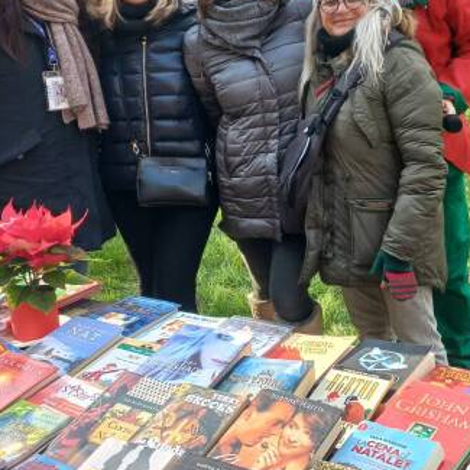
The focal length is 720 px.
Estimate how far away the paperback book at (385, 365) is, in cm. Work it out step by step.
Opposite edges: (342, 358), (430, 371)
True size ≈ 21.4 cm
Size in the image = √((430 - 342)² + (371 - 358)²) = 89 px
Distance from the camera = focal length × true size / size in the image = 720 × 21.4 / 89 = 173.1 cm
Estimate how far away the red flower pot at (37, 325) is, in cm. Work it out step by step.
Opposite edges: (8, 323), (59, 323)
True size ≈ 13.9 cm
Size in the image = 59 - 8 = 51 px
Distance from the camera = focal length × true size / size in the image = 720 × 13.9 / 51 = 196.2 cm
